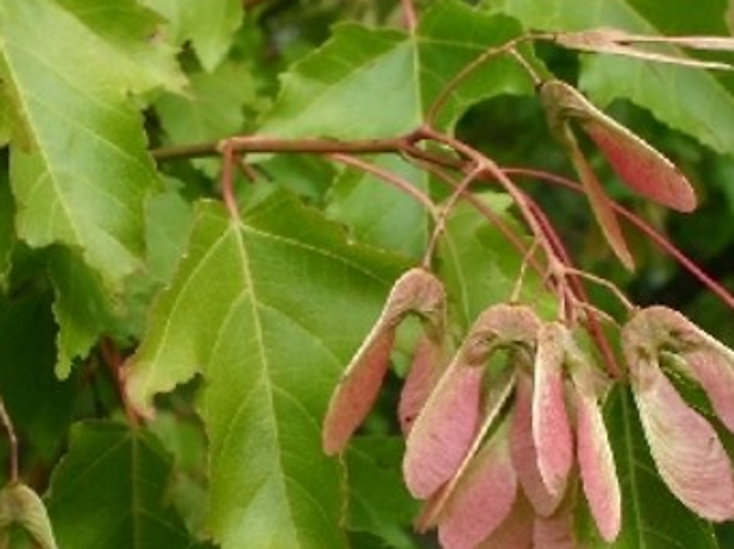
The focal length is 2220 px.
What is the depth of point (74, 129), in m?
0.299
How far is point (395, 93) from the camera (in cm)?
35.1
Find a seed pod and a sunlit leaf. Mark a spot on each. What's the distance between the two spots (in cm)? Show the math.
Seed pod: at (376, 357), depth ≈ 27.9 cm
Sunlit leaf: at (267, 384), depth ≈ 29.7 cm
Gap in the image plane ≈ 1.4 cm
Depth gap = 29.7 − 27.9 = 1.8 cm
Distance = √(gap in the image plane² + depth gap²) = √(1.4² + 1.8²) = 2.3 cm
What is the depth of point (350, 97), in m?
0.349
